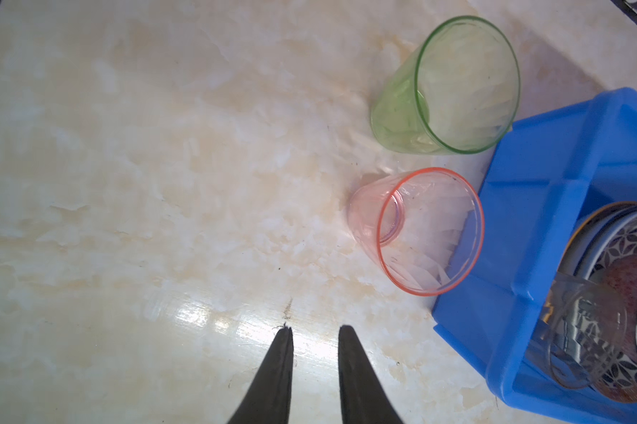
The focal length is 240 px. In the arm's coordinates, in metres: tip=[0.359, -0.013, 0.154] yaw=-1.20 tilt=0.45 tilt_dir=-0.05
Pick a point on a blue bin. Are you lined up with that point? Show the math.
Blue bin: pixel (574, 159)
Where the gripper would land: (282, 253)
Gap right in the picture ≈ 0.214 m
Gap up in the picture ≈ 0.077 m
Picture right, in the arm's axes = (cos(yaw), sin(yaw)) = (cos(-1.20), sin(-1.20)) = (0.362, -0.932)
Picture up, in the arm's axes = (-sin(yaw), cos(yaw)) = (0.932, 0.362)
Move = gap right * picture right + gap up * picture up = 0.214 * (0.362, -0.932) + 0.077 * (0.932, 0.362) = (0.149, -0.172) m
Goal = tip + move = (0.359, -0.013) + (0.149, -0.172) = (0.508, -0.185) m
Length of the move = sqrt(0.149^2 + (-0.172)^2) = 0.228 m
Lined up (within 0.02 m)? 0.228 >= 0.02, so no
